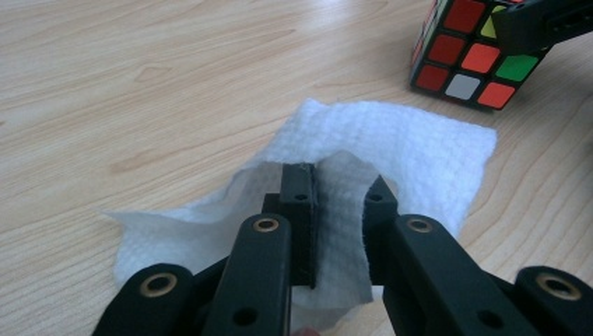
Is the spot at x=39, y=171 in front of the spot at x=136, y=69, as seen from the camera? Answer yes or no.
Answer:
yes
hey which is further back, the spot at x=42, y=245 or the spot at x=210, y=66
Answer:
spot at x=210, y=66
Estimate how far from the lens the spot at x=11, y=235 is. (in mm)
Answer:
116
